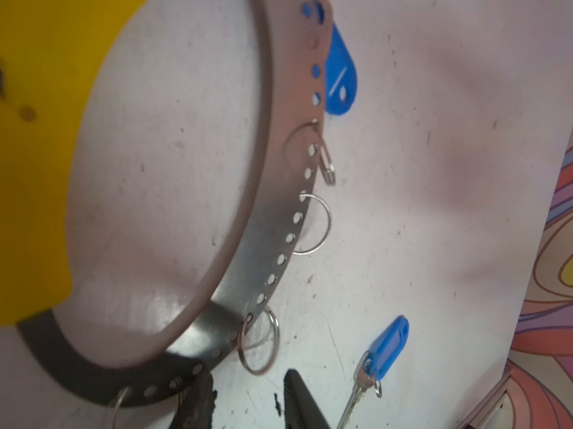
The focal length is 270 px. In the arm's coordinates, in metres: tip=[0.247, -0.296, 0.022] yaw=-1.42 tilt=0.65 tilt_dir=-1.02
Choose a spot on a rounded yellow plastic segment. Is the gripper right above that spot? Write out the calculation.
Rounded yellow plastic segment: pixel (47, 41)
Spot straight below the gripper: (226, 367)
Gap right in the image: about -0.044 m
Gap up in the image: about 0.095 m
Image right, in the arm's axes = (cos(yaw), sin(yaw)) = (cos(-1.42), sin(-1.42)) = (0.150, -0.989)
Image up, in the arm's axes = (-sin(yaw), cos(yaw)) = (0.989, 0.150)
Move = gap right * image right + gap up * image up = -0.044 * (0.150, -0.989) + 0.095 * (0.989, 0.150) = (0.087, 0.058) m
New position = tip + move = (0.247, -0.296) + (0.087, 0.058) = (0.334, -0.238) m
Distance to move = sqrt(0.087^2 + 0.058^2) = 0.105 m
Lined up (within 0.02 m)? 0.105 >= 0.02, so no
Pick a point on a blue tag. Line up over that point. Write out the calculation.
Blue tag: pixel (385, 349)
Spot straight below the gripper: (226, 367)
Gap right in the image: about 0.112 m
Gap up in the image: about -0.034 m, ignoring height (the point only appears above the landing spot because of the viewpoint)
Image right, in the arm's axes = (cos(yaw), sin(yaw)) = (cos(-1.42), sin(-1.42)) = (0.150, -0.989)
Image up, in the arm's axes = (-sin(yaw), cos(yaw)) = (0.989, 0.150)
Move = gap right * image right + gap up * image up = 0.112 * (0.150, -0.989) + (-0.034) * (0.989, 0.150) = (-0.017, -0.116) m
New position = tip + move = (0.247, -0.296) + (-0.017, -0.116) = (0.230, -0.412) m
Distance to move = sqrt((-0.017)^2 + (-0.116)^2) = 0.117 m
Lined up before the move (within 0.02 m)? 0.117 >= 0.02, so no
